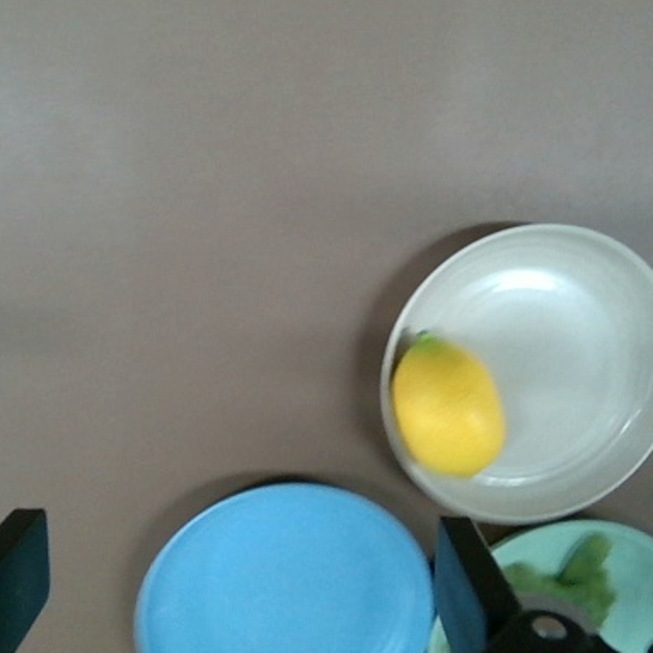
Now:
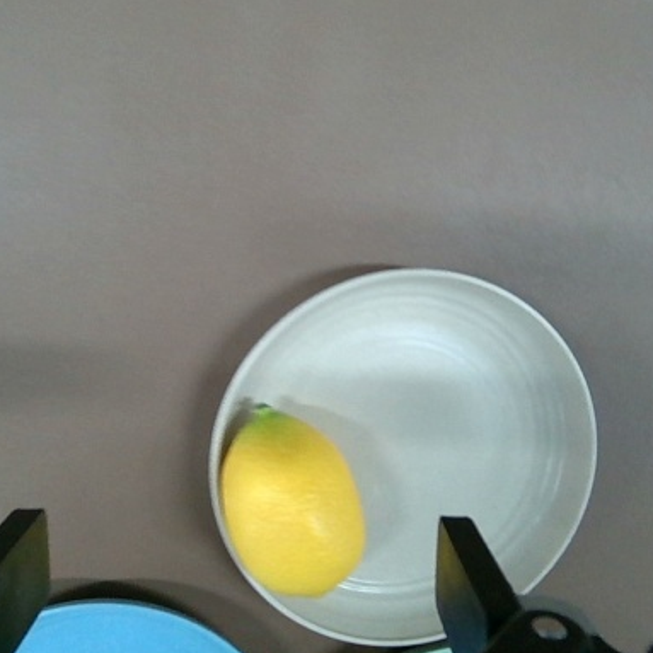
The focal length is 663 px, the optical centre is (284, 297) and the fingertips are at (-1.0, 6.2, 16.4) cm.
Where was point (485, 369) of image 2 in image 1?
[593, 305]
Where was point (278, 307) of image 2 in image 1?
[429, 257]
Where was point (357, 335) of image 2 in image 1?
[492, 277]
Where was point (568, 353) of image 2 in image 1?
out of view
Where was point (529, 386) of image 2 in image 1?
[627, 319]
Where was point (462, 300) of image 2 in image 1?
[578, 250]
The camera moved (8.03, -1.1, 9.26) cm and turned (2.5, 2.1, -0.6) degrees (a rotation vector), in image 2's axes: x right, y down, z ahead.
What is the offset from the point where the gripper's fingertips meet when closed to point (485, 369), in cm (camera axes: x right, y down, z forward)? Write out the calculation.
In image 1: (593, 305)
Lens distortion: small
Corrected for the turn = (593, 305) rotated by (-2.5, -2.1, 0.6) degrees = (564, 337)
Shift in x = 564 − 485 = 79 px
Pixels from centre = 564 − 284 = 280 px
Depth = (focal length × move right − pixels from centre × move ahead) / shift = (663 × 8.03 − 280 × 9.26) / 79 = (5323.89 − 2592.8) / 79 = 2731.09 / 79 = 34.6 cm
Right of the camera = (x − centre x) × depth / focal length = (485 − 284) × 34.6 / 663 = 10.5 cm
Down from the camera = (y − centre y) × depth / focal length = (369 − 297) × 34.6 / 663 = 3.8 cm
Offset = (right, down, depth) − fingertips = (10.5, 3.8, 34.6) − (-1.0, 6.2, 16.4) = (11.5, -2.4, 18.2) cm
Would the fingertips close on that exact spot? no
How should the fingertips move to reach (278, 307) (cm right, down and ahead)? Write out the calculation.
In image 1: (429, 257)
Lens distortion: small
Corrected for the turn = (429, 257) rotated by (-2.5, -2.1, 0.6) degrees = (404, 288)
Shift in x = 404 − 278 = 126 px
Pixels from centre = 404 − 284 = 120 px
Depth = (focal length × move right − pixels from centre × move ahead) / shift = (663 × 8.03 − 120 × 9.26) / 126 = (5323.89 − 1111.2) / 126 = 4212.69 / 126 = 33.4 cm
Right of the camera = (x − centre x) × depth / focal length = (278 − 284) × 33.4 / 663 = -0.3 cm
Down from the camera = (y − centre y) × depth / focal length = (307 − 297) × 33.4 / 663 = 0.5 cm
Offset = (right, down, depth) − fingertips = (-0.3, 0.5, 33.4) − (-1.0, 6.2, 16.4) = (0.7, -5.7, 17.0) cm
Would the fingertips close on that exact spot? no
